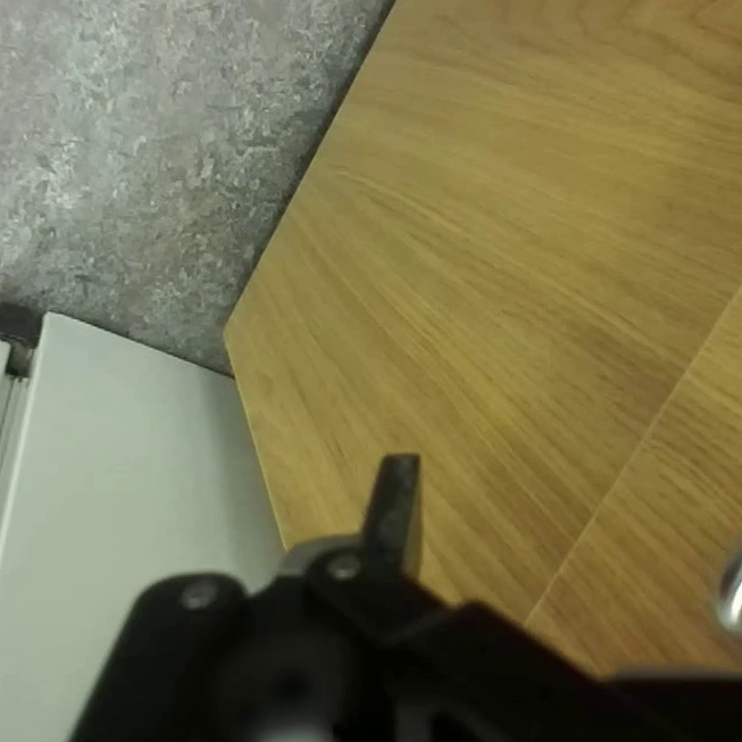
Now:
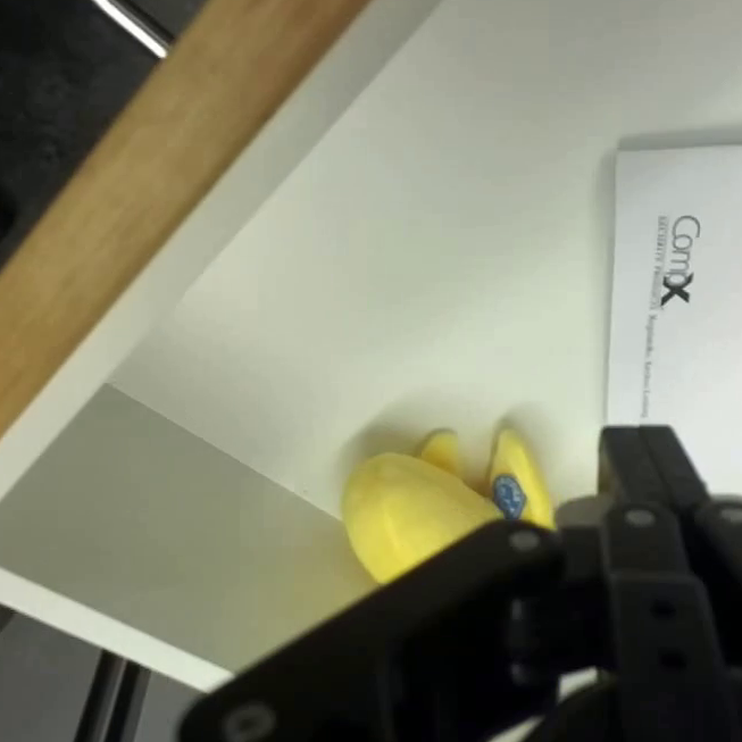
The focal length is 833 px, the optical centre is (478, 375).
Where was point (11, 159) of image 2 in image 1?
out of view
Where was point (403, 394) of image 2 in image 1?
out of view
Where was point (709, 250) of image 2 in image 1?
out of view
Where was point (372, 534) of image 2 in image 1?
out of view
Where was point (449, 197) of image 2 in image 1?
out of view
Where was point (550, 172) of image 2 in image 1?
out of view
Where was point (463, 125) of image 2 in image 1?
out of view
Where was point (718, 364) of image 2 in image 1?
out of view
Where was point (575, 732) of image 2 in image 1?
on the gripper
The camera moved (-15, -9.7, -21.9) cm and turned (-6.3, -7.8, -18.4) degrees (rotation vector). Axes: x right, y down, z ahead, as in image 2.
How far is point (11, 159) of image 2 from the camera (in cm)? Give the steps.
Match in image 1: out of view, so can't triangulate
Depth by eye ≈ 98.5 cm
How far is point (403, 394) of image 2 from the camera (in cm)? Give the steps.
Match in image 1: out of view, so can't triangulate
Depth by eye ≈ 32.6 cm
